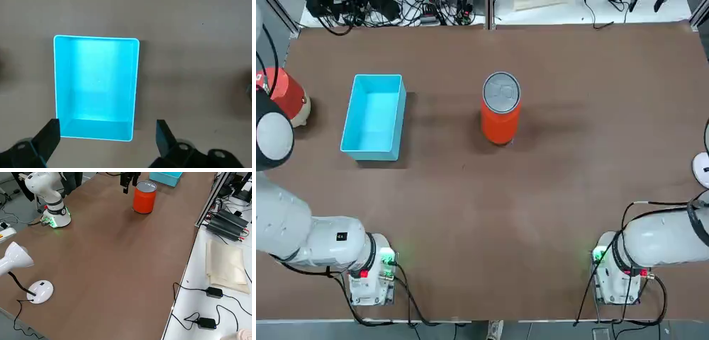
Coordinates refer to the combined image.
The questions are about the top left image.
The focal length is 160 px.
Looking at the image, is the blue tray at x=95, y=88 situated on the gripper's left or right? The blue tray at x=95, y=88? left.
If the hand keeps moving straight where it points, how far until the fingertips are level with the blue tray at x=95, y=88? Estimated 42.6 cm.
